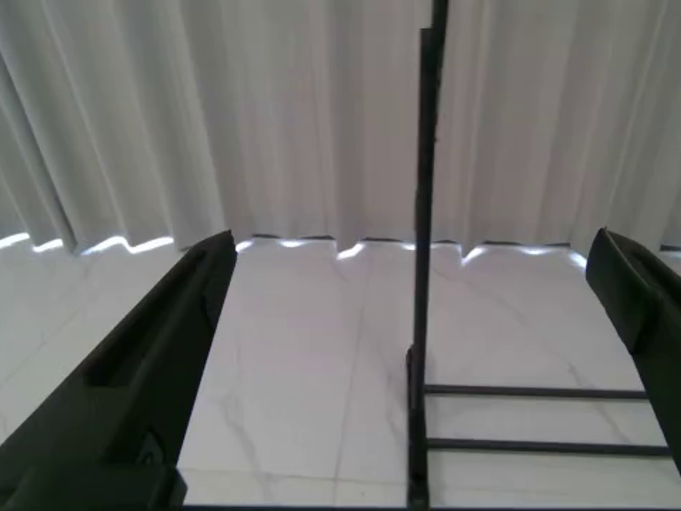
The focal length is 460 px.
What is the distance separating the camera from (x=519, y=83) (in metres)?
1.262

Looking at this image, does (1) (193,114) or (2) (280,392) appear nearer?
(2) (280,392)

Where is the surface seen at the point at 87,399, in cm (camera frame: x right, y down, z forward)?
(-7.0, 4.0, 13.3)

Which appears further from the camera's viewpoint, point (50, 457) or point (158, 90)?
point (158, 90)

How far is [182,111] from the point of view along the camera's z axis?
1411 millimetres

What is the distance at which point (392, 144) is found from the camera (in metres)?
1.419

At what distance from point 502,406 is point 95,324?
1.078m

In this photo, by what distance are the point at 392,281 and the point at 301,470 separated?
670 mm

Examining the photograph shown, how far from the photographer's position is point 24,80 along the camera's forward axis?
136.0cm

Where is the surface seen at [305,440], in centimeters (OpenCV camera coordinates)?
(-6.8, 37.9, 94.0)

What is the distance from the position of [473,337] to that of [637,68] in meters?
0.841

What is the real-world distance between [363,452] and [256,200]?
3.150 feet

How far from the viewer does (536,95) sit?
1270 mm

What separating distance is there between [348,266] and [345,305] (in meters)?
0.201

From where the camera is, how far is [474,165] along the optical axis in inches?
53.79

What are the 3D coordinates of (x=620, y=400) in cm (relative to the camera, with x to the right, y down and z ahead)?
(62.3, 32.4, 96.5)

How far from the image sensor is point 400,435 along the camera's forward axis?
93.2 centimetres

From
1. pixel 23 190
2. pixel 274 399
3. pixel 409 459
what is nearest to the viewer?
pixel 409 459

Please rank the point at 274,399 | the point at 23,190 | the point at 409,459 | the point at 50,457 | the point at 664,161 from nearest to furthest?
the point at 50,457
the point at 409,459
the point at 274,399
the point at 664,161
the point at 23,190

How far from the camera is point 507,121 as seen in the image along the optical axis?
132.6 cm

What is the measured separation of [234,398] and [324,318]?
33.1cm

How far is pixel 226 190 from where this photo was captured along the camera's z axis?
1.535 m

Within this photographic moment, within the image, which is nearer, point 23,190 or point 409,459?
point 409,459
